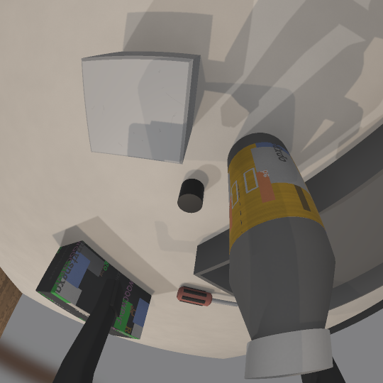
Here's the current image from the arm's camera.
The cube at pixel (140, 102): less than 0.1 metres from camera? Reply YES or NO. YES
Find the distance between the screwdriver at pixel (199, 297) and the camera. It's 0.264 metres away.
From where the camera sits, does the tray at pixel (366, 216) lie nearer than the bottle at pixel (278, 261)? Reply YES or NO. NO
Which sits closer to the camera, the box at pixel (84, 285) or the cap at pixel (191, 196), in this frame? That would be the cap.
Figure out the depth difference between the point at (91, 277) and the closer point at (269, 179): Close to 0.138 metres.
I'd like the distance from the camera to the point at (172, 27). The camera is 0.096 metres from the point at (172, 27).
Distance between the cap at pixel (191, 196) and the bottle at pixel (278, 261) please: Estimated: 0.093 metres.
